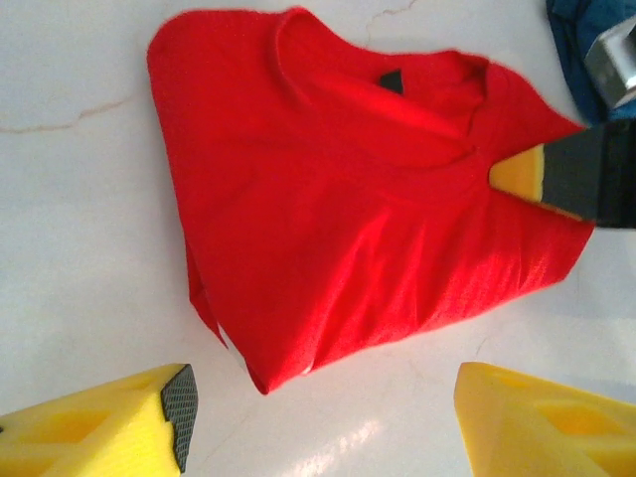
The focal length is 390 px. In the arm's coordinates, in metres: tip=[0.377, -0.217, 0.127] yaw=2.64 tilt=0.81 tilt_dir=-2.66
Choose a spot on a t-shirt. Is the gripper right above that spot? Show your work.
T-shirt: at (348, 228)
Where the gripper would land: (237, 358)
Gap right in the image ≈ 0.055 m
Gap up in the image ≈ 0.058 m
Image right, in the arm's axes = (cos(yaw), sin(yaw)) = (cos(2.64), sin(2.64)) = (-0.877, 0.481)
Image up, in the arm's axes = (-sin(yaw), cos(yaw)) = (-0.481, -0.877)
Move = gap right * image right + gap up * image up = 0.055 * (-0.877, 0.481) + 0.058 * (-0.481, -0.877) = (-0.076, -0.024) m
Goal = tip + move = (0.377, -0.217) + (-0.076, -0.024) = (0.301, -0.241) m
Length of the move = sqrt((-0.076)^2 + (-0.024)^2) = 0.080 m
Lined up (within 0.02 m)? 0.080 >= 0.02, so no
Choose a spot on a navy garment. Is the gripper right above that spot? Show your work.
Navy garment: at (577, 20)
Where the gripper would land: (237, 358)
Gap right in the image ≈ 0.315 m
Gap up in the image ≈ 0.284 m
Image right, in the arm's axes = (cos(yaw), sin(yaw)) = (cos(2.64), sin(2.64)) = (-0.877, 0.481)
Image up, in the arm's axes = (-sin(yaw), cos(yaw)) = (-0.481, -0.877)
Move = gap right * image right + gap up * image up = 0.315 * (-0.877, 0.481) + 0.284 * (-0.481, -0.877) = (-0.413, -0.098) m
Goal = tip + move = (0.377, -0.217) + (-0.413, -0.098) = (-0.036, -0.315) m
Length of the move = sqrt((-0.413)^2 + (-0.098)^2) = 0.424 m
Lined up (within 0.02 m)? 0.424 >= 0.02, so no
